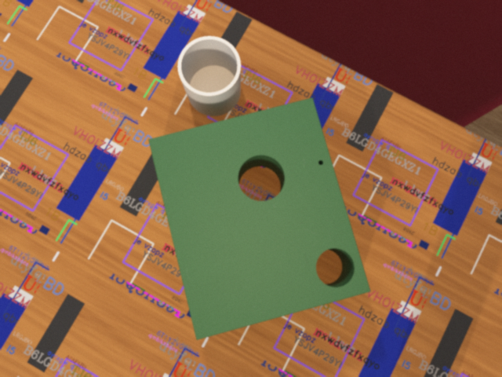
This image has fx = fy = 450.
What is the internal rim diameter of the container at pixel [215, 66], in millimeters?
48

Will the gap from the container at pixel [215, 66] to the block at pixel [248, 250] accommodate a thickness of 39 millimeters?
no

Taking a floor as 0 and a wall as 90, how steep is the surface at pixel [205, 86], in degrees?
0

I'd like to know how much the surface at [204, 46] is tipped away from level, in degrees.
90

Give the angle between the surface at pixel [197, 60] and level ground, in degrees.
89

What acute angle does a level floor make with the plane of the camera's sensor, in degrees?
9

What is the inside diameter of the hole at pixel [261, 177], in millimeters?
39

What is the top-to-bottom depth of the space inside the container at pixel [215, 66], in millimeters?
52

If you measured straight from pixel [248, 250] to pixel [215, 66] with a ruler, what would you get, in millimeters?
184

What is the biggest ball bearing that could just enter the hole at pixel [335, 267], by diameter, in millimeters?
31

